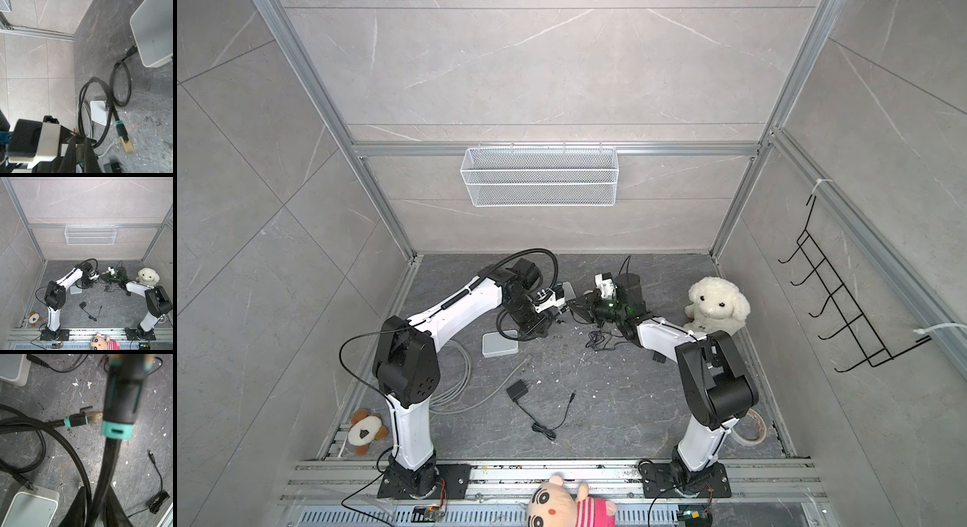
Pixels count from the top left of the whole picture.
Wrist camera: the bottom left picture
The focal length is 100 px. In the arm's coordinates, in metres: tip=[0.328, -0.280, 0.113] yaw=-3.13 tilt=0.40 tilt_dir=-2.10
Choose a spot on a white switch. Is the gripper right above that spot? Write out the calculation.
White switch: at (31, 509)
Where the gripper would land: (83, 457)
Offset right in the image ≈ -0.089 m
Offset up in the image ≈ -0.069 m
Image right, in the arm's axes = (cos(yaw), sin(yaw)) = (cos(-3.13), sin(-3.13)) = (-1.000, -0.012)
Image up, in the arm's axes = (-sin(yaw), cos(yaw)) = (0.012, -1.000)
Move = offset right * image right + offset up * image up = -0.089 * (-1.000, -0.012) + (-0.069) * (0.012, -1.000) = (0.088, 0.070) m
New position = tip + move = (0.328, -0.280) + (0.088, 0.070) = (0.416, -0.210) m
Length of the move = sqrt(0.088^2 + 0.070^2) = 0.112 m
Lined up (within 0.02 m)? 0.112 >= 0.02, so no
